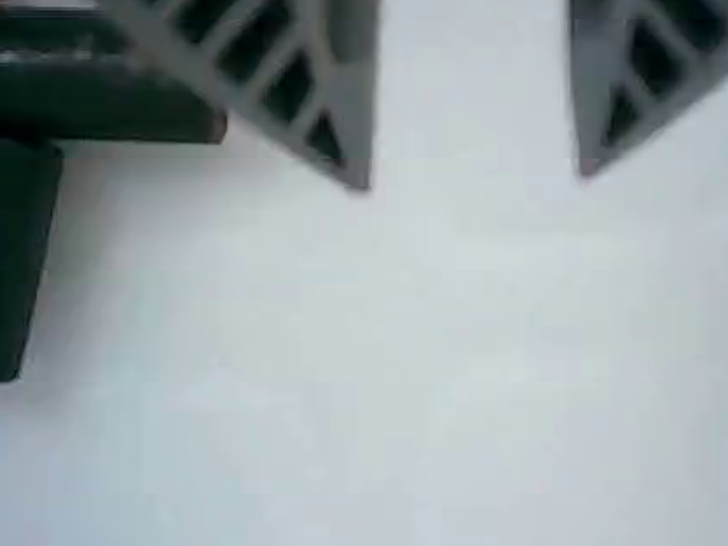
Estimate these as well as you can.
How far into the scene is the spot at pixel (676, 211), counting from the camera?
approx. 25.5 centimeters
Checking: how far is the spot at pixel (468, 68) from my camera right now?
approx. 25.0 centimeters
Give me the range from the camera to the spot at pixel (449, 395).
approx. 23.8 centimeters
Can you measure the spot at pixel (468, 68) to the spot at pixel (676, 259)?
approx. 8.6 centimeters
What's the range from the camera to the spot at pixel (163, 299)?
approx. 22.7 centimeters
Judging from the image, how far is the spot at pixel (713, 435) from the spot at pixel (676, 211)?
approx. 6.8 centimeters
